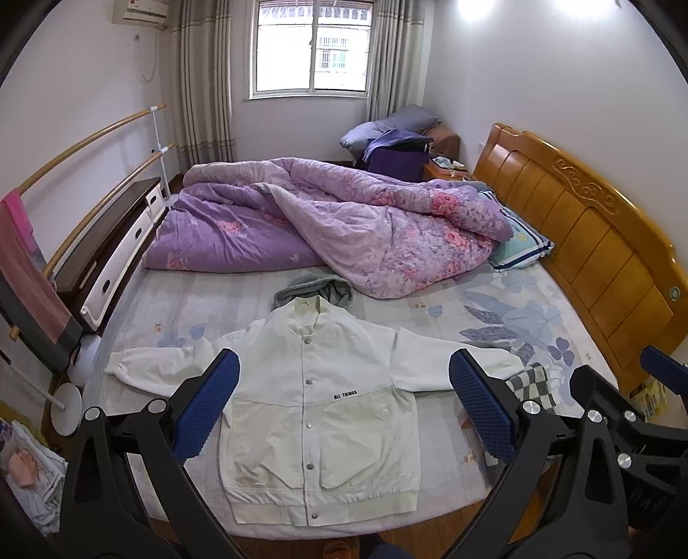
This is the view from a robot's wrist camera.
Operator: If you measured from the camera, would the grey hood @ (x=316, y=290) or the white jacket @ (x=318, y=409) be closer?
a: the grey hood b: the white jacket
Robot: b
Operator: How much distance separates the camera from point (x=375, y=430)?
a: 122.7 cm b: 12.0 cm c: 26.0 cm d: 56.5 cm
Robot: d
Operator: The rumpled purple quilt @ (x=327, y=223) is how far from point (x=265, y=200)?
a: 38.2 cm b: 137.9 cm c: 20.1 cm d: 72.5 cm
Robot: a
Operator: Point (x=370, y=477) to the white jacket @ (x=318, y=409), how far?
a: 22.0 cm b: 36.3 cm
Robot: a
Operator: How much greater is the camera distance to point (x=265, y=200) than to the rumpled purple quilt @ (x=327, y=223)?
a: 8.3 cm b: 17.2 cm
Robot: b
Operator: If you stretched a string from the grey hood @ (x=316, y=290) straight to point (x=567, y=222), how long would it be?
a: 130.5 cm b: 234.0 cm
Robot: a
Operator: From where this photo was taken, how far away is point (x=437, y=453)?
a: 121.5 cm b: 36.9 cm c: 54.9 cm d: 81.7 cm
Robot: c
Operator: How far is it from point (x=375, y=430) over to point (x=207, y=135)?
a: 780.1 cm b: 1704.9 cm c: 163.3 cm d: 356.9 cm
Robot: d
